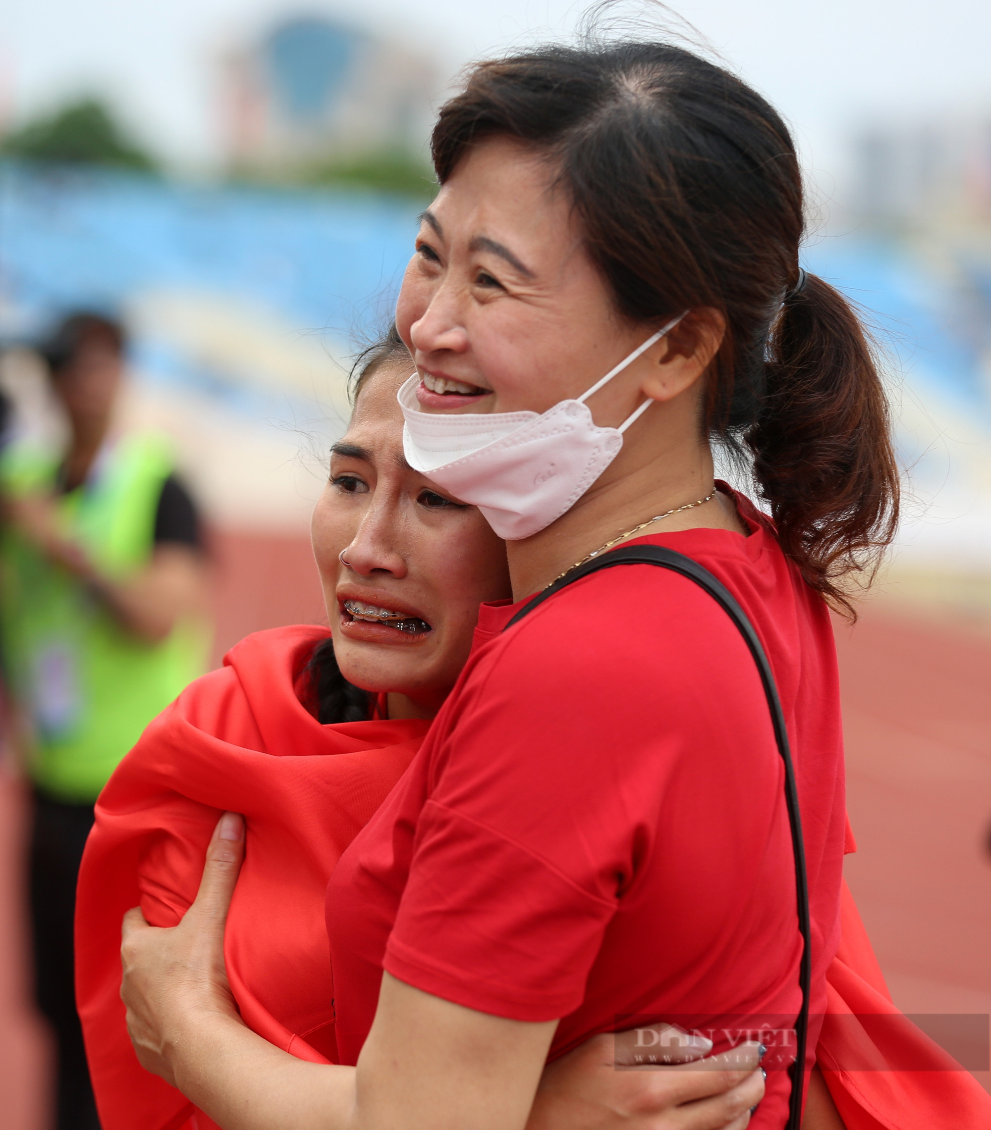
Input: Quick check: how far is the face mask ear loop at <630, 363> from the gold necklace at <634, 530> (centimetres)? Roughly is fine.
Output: 8 cm.
